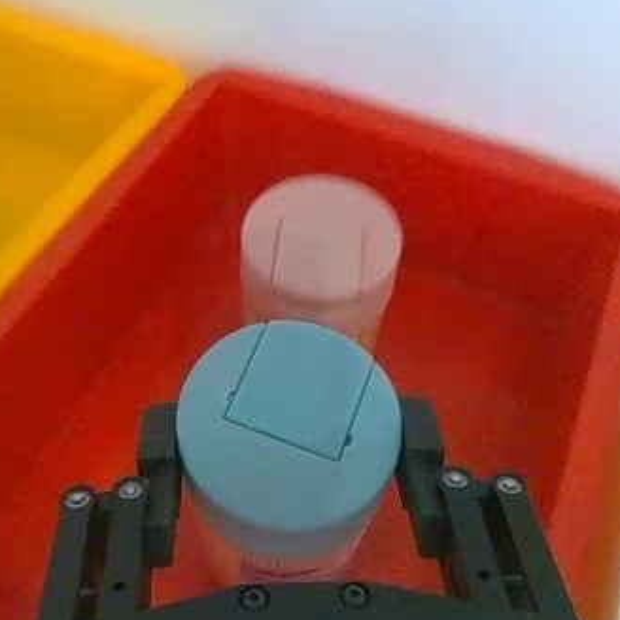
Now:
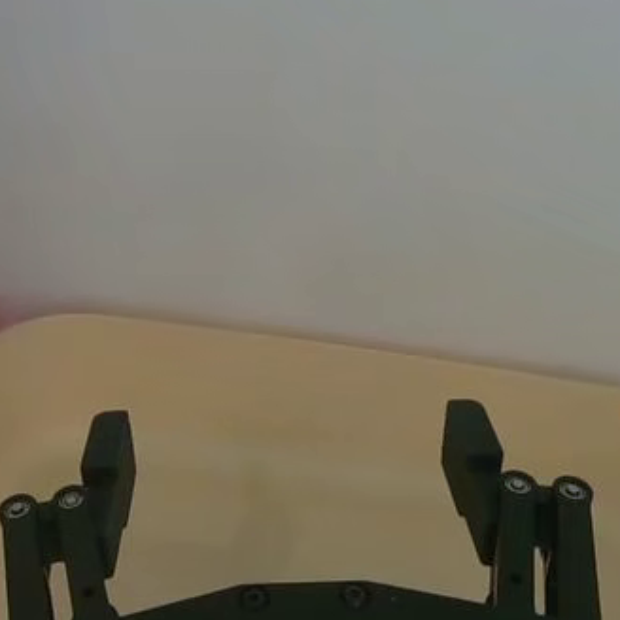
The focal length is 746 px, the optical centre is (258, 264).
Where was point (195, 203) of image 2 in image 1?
out of view
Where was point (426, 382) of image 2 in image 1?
out of view
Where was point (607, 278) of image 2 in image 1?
out of view
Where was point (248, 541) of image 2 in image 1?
out of view
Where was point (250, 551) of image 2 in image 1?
out of view
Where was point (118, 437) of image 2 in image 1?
on the gripper
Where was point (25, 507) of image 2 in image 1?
on the gripper
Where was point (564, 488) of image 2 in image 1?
on the gripper
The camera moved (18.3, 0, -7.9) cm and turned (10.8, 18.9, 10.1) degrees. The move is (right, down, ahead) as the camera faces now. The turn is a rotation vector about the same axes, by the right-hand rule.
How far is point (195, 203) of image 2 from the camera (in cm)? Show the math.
Match in image 1: out of view, so can't triangulate
Depth ≈ 33.5 cm
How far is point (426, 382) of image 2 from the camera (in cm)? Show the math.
Match in image 1: out of view, so can't triangulate
Depth ≈ 36.0 cm
